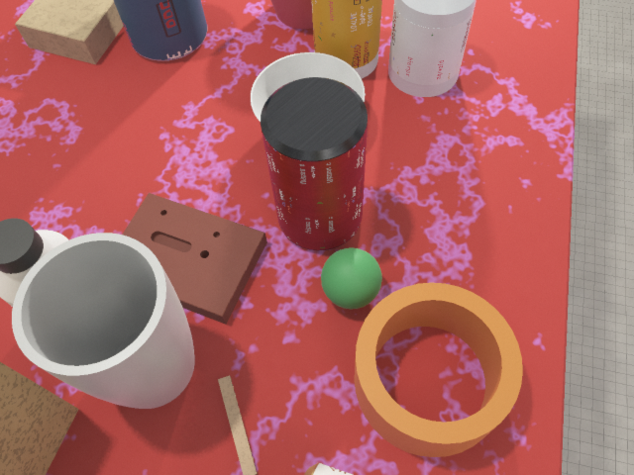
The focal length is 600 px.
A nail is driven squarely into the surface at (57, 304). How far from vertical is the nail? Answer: Approximately 88°
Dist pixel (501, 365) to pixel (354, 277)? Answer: Approximately 10.7 cm
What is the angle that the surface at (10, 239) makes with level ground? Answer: Approximately 0°
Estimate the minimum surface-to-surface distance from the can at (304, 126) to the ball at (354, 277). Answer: Approximately 1.4 cm
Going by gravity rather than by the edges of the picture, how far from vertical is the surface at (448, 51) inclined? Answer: Approximately 0°
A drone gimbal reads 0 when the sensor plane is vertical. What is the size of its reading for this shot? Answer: Approximately 61°
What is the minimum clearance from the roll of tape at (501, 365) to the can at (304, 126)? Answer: Approximately 6.7 cm
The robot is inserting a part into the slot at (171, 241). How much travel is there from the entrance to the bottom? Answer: Approximately 0.5 cm
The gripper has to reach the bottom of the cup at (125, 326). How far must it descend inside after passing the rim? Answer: Approximately 11.2 cm
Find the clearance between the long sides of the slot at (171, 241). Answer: Approximately 0.9 cm
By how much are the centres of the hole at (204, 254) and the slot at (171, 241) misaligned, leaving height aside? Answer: Approximately 2.8 cm
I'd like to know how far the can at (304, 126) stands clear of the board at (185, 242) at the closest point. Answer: Approximately 1.4 cm
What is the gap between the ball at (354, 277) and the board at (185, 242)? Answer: Approximately 5.3 cm
